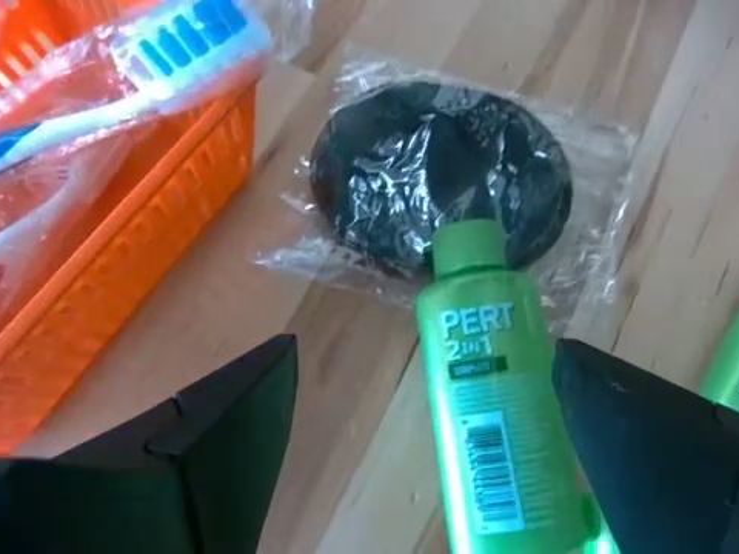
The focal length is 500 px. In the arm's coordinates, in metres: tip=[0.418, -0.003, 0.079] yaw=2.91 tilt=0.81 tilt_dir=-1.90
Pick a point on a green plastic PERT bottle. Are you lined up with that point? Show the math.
Green plastic PERT bottle: at (513, 499)
Where the gripper would land if it went straight down: (395, 420)
Gap right in the picture ≈ 0.030 m
Gap up in the picture ≈ -0.026 m
Picture right, in the arm's axes = (cos(yaw), sin(yaw)) = (cos(2.91), sin(2.91)) = (-0.973, 0.230)
Picture up, in the arm's axes = (-sin(yaw), cos(yaw)) = (-0.230, -0.973)
Move = gap right × picture right + gap up × picture up = 0.030 × (-0.973, 0.230) + (-0.026) × (-0.230, -0.973) = (-0.023, 0.032) m
New position = tip + move = (0.418, -0.003) + (-0.023, 0.032) = (0.395, 0.029) m
Distance to move = √((-0.023)² + 0.032²) = 0.039 m
Lined up (within 0.02 m)? 0.039 ≥ 0.02, so no
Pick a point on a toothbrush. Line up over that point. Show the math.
Toothbrush: at (196, 39)
Where the gripper would land if it went straight down: (395, 420)
Gap right in the picture ≈ -0.060 m
Gap up in the picture ≈ 0.080 m
Picture right, in the arm's axes = (cos(yaw), sin(yaw)) = (cos(2.91), sin(2.91)) = (-0.973, 0.230)
Picture up, in the arm's axes = (-sin(yaw), cos(yaw)) = (-0.230, -0.973)
Move = gap right × picture right + gap up × picture up = -0.060 × (-0.973, 0.230) + 0.080 × (-0.230, -0.973) = (0.040, -0.092) m
New position = tip + move = (0.418, -0.003) + (0.040, -0.092) = (0.458, -0.095) m
Distance to move = √(0.040² + (-0.092)²) = 0.100 m
Lined up before moving (within 0.02 m)? 0.100 ≥ 0.02, so no
